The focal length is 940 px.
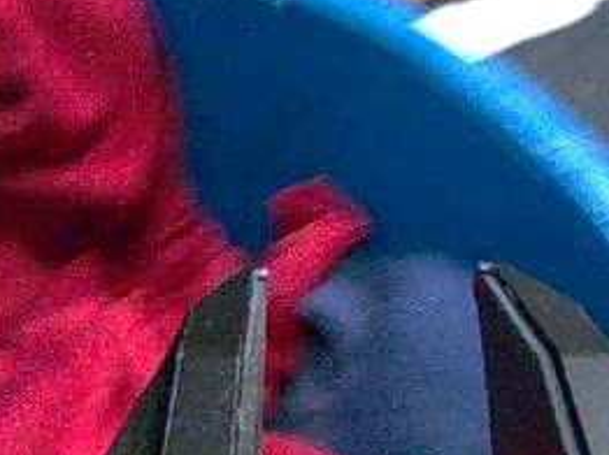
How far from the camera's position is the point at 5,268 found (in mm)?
246

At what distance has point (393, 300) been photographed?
0.837 feet

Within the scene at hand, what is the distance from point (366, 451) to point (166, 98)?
10.4 cm

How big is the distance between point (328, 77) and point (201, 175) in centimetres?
5.2

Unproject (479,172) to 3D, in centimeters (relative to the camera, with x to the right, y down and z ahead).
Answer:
(4.6, -1.5, 25.1)

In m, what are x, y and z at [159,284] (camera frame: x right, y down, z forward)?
(-0.041, 0.016, 0.266)

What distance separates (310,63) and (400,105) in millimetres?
27

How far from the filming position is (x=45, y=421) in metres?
0.218

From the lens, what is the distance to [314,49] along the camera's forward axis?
0.841ft

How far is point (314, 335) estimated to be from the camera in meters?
0.263

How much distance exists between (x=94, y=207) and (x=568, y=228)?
11.9cm

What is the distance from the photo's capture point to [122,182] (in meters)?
0.240

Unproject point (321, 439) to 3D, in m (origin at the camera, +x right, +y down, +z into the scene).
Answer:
(0.004, 0.054, 0.247)

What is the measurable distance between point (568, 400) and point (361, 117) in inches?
7.31

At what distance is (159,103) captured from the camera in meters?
0.245

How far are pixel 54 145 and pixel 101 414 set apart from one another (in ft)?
0.216

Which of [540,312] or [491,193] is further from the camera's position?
[491,193]

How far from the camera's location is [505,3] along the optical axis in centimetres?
108.0

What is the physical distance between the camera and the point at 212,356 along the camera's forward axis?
0.089 m
